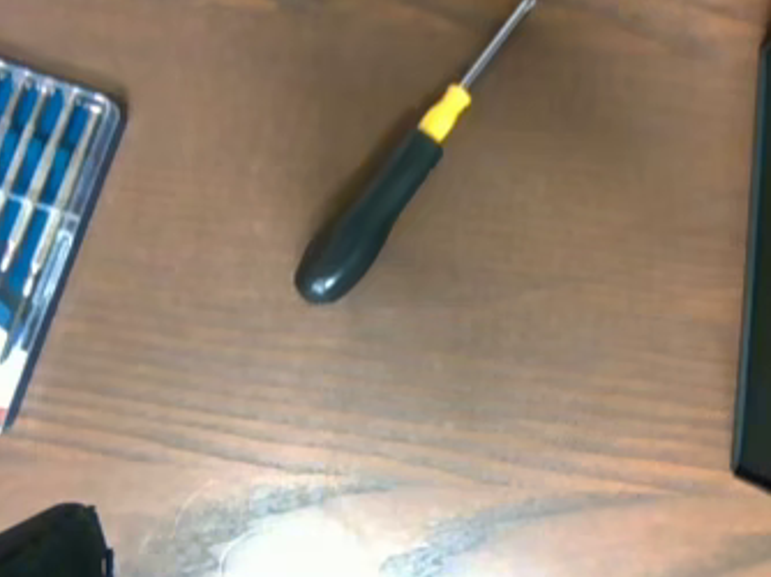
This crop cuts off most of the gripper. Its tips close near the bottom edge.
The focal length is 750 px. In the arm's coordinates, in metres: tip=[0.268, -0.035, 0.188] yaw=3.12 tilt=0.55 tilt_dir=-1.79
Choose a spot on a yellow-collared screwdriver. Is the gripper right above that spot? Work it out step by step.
Yellow-collared screwdriver: pixel (345, 248)
Where the gripper would land: (412, 413)
Gap right in the picture ≈ -0.026 m
Gap up in the picture ≈ 0.061 m
Picture right, in the arm's axes = (cos(yaw), sin(yaw)) = (cos(3.12), sin(3.12)) = (-1.000, 0.022)
Picture up, in the arm's axes = (-sin(yaw), cos(yaw)) = (-0.022, -1.000)
Move = gap right · picture right + gap up · picture up = -0.026 · (-1.000, 0.022) + 0.061 · (-0.022, -1.000) = (0.025, -0.062) m
New position = tip + move = (0.268, -0.035) + (0.025, -0.062) = (0.293, -0.097) m
Distance to move = √(0.025² + (-0.062)²) = 0.067 m
Lined up (within 0.02 m)? 0.067 ≥ 0.02, so no
